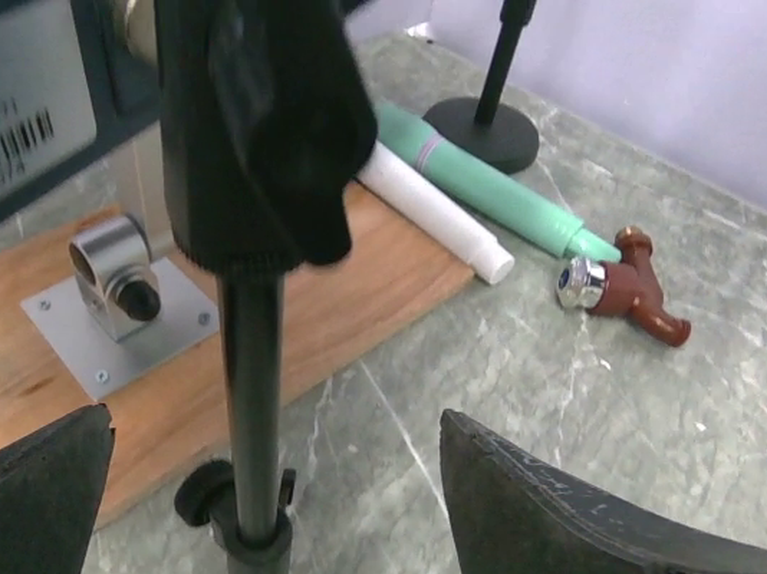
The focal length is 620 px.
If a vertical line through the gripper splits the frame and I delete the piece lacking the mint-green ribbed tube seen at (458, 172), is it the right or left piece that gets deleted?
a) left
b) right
a)
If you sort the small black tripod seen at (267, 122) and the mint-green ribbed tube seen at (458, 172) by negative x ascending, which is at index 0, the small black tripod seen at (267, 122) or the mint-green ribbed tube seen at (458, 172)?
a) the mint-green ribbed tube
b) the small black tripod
a)
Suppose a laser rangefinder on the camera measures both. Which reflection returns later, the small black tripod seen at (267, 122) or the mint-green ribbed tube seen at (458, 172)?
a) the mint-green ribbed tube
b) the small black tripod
a)
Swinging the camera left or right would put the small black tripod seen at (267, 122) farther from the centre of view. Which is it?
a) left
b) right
b)
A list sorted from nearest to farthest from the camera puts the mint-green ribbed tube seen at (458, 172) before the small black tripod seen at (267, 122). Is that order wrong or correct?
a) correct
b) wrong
b)
